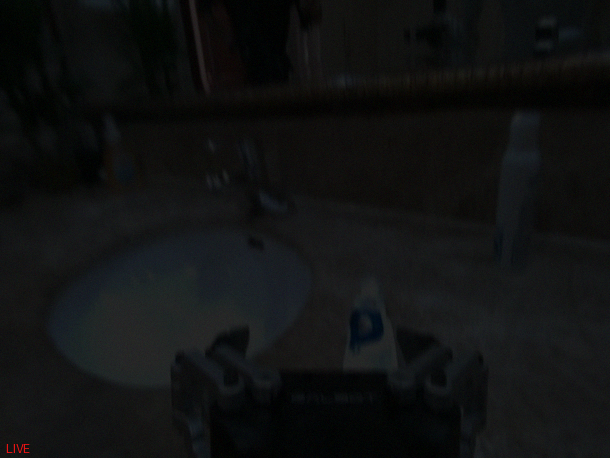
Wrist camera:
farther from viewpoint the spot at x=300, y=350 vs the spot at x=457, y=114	the spot at x=457, y=114
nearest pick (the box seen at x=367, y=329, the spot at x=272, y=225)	the box seen at x=367, y=329
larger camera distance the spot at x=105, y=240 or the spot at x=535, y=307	the spot at x=105, y=240
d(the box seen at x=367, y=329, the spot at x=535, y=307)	0.188 m
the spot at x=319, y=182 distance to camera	0.625 m
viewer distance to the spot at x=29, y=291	0.491 m
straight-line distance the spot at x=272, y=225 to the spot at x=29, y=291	0.401 m
